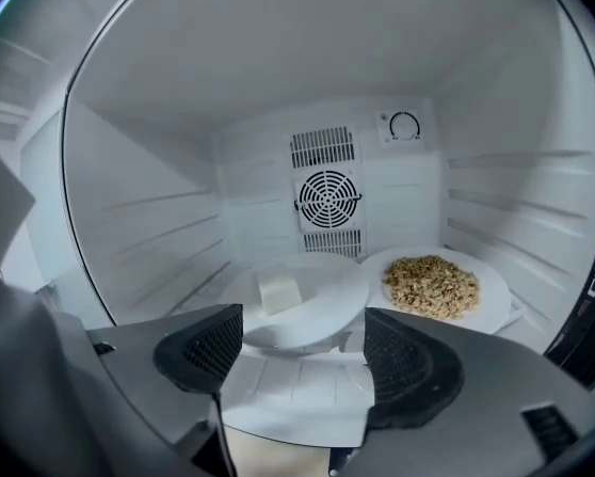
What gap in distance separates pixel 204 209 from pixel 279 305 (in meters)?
0.178

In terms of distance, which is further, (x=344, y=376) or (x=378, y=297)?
(x=344, y=376)

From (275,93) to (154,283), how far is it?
24.9cm

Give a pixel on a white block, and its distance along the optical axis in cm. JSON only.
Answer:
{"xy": [275, 293], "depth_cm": 13.5}

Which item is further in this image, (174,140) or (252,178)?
(252,178)

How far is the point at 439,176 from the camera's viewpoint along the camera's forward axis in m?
0.173

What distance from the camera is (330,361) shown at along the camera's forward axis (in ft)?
0.311

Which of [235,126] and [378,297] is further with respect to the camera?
[235,126]

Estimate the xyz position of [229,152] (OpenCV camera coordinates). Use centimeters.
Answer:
(-10.6, -13.4, 22.1)

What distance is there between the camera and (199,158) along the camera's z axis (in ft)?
0.658

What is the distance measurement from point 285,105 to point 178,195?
0.183 meters

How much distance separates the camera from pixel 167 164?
0.153 metres

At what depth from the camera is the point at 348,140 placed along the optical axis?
190mm

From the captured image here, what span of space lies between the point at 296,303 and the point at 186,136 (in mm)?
247

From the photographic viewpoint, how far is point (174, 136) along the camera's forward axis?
15.1 centimetres

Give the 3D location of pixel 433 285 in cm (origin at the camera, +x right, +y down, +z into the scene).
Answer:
(11.6, 4.1, 11.1)

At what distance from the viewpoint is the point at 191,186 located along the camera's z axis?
0.629ft

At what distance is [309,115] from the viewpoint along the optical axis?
18.6cm
